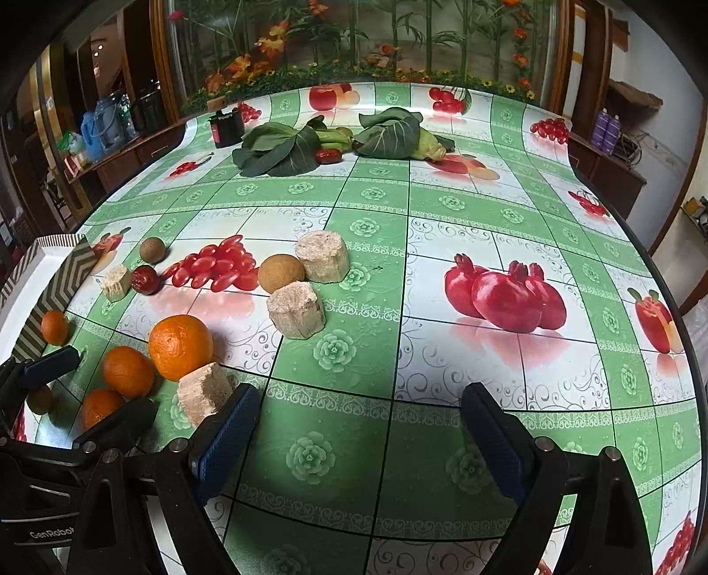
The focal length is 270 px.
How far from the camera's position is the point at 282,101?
37.3 cm

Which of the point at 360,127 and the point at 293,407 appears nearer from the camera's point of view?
the point at 293,407

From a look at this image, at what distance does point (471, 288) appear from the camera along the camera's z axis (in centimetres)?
15.4

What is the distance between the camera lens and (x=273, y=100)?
0.371 meters

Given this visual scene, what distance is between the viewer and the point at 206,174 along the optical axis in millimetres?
280

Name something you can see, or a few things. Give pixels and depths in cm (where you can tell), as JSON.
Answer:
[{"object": "floral mural", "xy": [354, 40]}, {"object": "fruit-print tablecloth", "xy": [442, 212], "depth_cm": 20.1}]

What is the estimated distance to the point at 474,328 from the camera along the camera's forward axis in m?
0.136

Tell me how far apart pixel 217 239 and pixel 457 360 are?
0.613 ft

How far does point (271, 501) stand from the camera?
88 millimetres

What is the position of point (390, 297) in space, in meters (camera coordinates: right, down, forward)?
(0.019, -0.010, 0.150)

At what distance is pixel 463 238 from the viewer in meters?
0.182

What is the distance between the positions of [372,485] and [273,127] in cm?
33.8

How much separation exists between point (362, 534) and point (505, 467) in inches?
2.34

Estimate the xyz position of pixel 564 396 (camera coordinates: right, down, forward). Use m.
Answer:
(0.111, 0.044, 0.109)

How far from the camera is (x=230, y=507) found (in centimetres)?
8.4

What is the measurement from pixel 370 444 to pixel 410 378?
3.5cm

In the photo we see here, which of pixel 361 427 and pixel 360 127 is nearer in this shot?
pixel 361 427

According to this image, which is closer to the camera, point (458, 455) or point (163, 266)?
point (458, 455)
